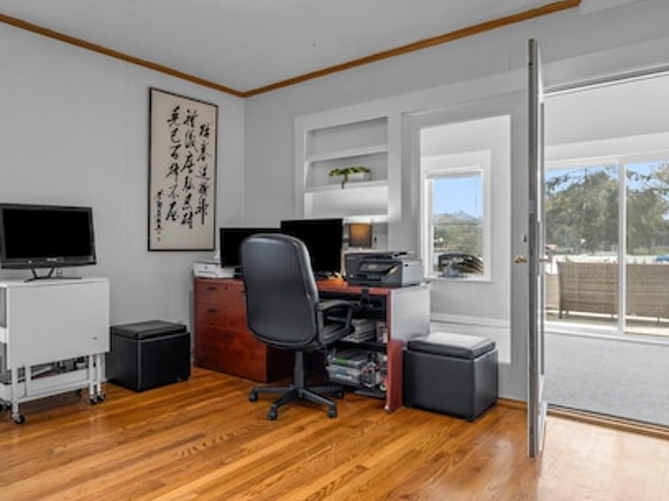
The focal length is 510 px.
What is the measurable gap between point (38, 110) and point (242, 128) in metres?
1.89

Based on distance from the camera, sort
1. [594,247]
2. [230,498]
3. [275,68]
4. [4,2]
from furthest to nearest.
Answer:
[594,247] > [275,68] > [4,2] > [230,498]

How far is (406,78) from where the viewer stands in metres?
3.75

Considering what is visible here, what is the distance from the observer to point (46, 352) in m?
2.86

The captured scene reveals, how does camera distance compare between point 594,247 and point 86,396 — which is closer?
point 86,396

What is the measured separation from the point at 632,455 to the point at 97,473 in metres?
2.52

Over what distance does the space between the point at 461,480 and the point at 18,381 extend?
2.50m

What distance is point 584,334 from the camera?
5889 millimetres

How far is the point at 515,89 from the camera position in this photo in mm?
3313

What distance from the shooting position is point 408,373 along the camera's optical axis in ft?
10.5

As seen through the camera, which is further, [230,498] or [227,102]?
[227,102]

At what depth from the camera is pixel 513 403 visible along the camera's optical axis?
3319 mm

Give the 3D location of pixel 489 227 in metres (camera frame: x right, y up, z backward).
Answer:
(1.28, 0.19, -4.40)

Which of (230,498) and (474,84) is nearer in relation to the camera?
(230,498)

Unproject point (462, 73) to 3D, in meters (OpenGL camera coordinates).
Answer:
(0.85, 1.20, -3.50)

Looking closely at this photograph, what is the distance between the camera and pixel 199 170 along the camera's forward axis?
169 inches

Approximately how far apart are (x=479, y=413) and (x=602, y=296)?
3766 millimetres

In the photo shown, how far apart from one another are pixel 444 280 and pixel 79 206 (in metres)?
2.85

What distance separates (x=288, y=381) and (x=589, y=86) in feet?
9.11

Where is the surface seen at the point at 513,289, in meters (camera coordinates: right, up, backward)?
(1.13, -0.25, -3.34)

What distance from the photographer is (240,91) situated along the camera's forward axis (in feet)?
15.2

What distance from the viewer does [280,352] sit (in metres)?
3.83

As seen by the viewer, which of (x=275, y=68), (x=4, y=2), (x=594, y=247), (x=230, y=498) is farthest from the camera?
(x=594, y=247)
